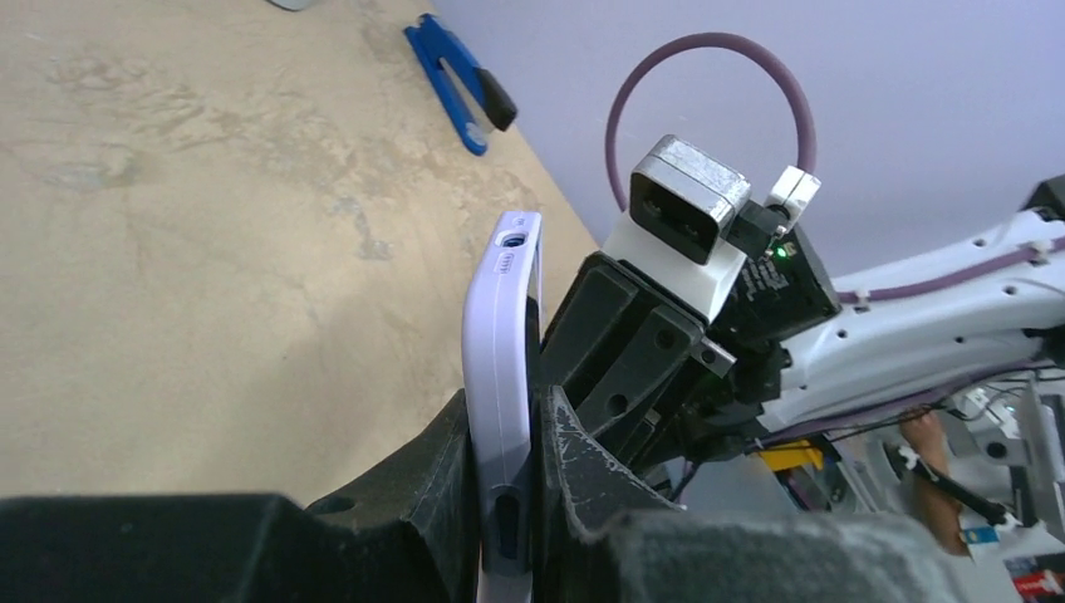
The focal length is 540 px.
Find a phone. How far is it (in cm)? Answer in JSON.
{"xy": [500, 313], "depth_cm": 10.0}
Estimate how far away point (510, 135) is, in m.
0.664
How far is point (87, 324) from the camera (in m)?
0.242
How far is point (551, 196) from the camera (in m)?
0.682
